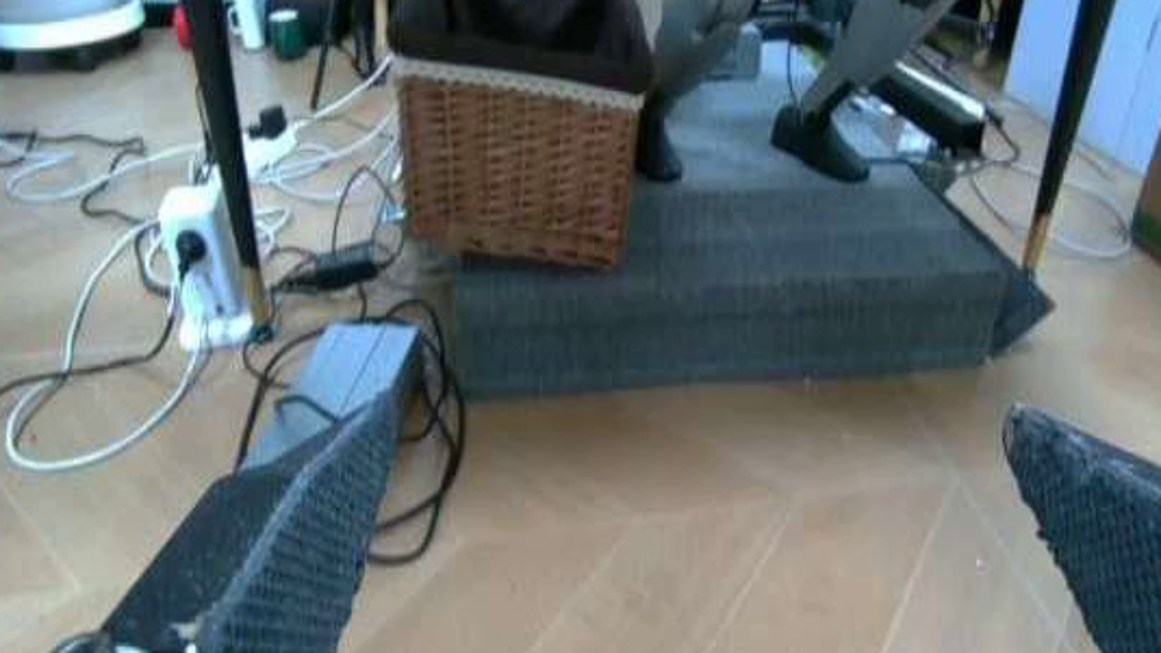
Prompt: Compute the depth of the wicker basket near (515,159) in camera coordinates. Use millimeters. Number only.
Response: 896

